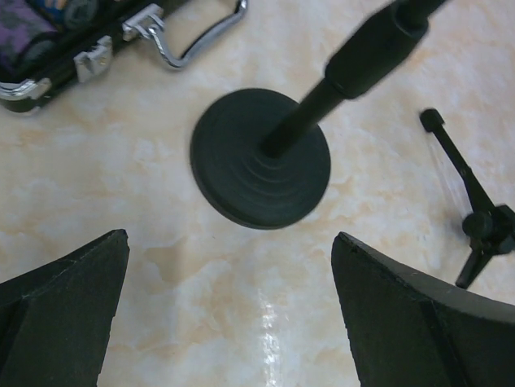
Which side of the fingers is the black base plate at column 264, row 191 on, and how far over?
(A) 27 millimetres to the left (B) 27 millimetres to the right
B
How much reach is still needed along the approach axis to get level with the black case at column 133, row 22?
(A) 152 millimetres (B) 303 millimetres
A
How far must I translate sideways so my jaws align with the black tripod stand at column 501, row 232?
(A) 214 millimetres to the left (B) 214 millimetres to the right
B
is it lined up with the black case at column 133, row 22 within 30 millimetres or not
(A) Yes (B) No
B
